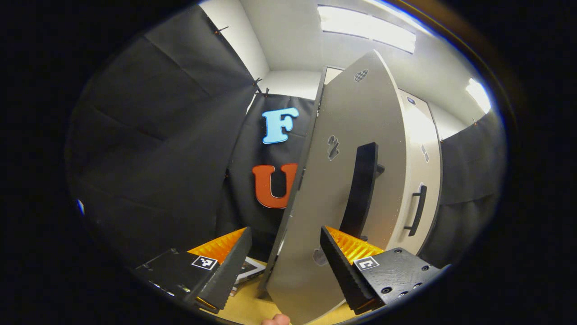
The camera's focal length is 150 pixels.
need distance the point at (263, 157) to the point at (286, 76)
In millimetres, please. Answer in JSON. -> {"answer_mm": 1994}
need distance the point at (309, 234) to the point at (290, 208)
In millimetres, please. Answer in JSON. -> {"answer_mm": 108}
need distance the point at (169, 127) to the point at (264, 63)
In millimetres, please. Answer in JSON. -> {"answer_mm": 2313}
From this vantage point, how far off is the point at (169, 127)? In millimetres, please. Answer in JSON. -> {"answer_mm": 480}
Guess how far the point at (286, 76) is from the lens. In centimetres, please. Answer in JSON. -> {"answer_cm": 204.4}
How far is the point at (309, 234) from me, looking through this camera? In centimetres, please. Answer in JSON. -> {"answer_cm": 23.6}
